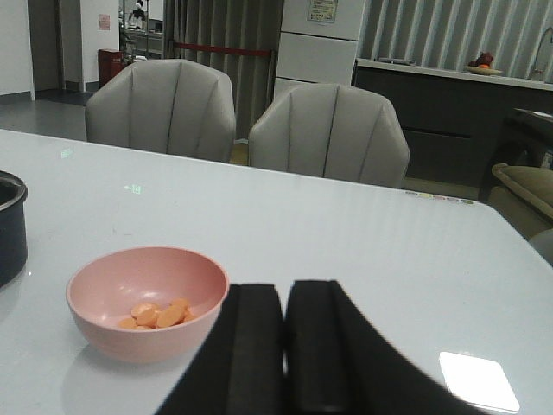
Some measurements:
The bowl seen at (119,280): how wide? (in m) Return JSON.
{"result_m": 0.129}
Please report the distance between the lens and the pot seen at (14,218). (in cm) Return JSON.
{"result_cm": 42.1}
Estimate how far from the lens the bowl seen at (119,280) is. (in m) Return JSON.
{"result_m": 0.408}
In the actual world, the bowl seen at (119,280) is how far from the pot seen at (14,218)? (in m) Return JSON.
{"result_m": 0.123}
